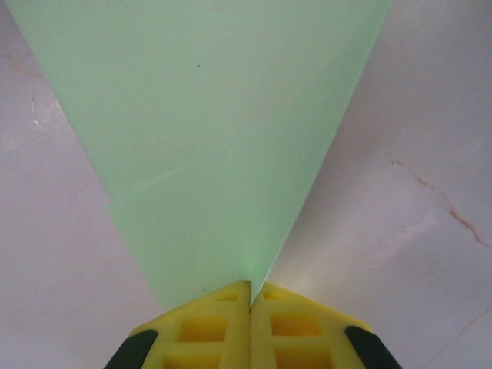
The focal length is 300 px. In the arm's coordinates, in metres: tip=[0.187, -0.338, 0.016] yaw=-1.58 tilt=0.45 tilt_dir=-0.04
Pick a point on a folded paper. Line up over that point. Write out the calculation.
Folded paper: pixel (208, 131)
Where the gripper would land: (251, 293)
Error right in the image ≈ -0.012 m
Error up in the image ≈ 0.052 m
Image right, in the arm's axes = (cos(yaw), sin(yaw)) = (cos(-1.58), sin(-1.58)) = (-0.009, -1.000)
Image up, in the arm's axes = (-sin(yaw), cos(yaw)) = (1.000, -0.009)
Move = error right · image right + error up · image up = -0.012 · (-0.009, -1.000) + 0.052 · (1.000, -0.009) = (0.052, 0.012) m
New position = tip + move = (0.187, -0.338) + (0.052, 0.012) = (0.239, -0.326) m
Length of the move = √(0.052² + 0.012²) = 0.053 m
Lined up before the move (within 0.02 m)? 0.053 ≥ 0.02, so no
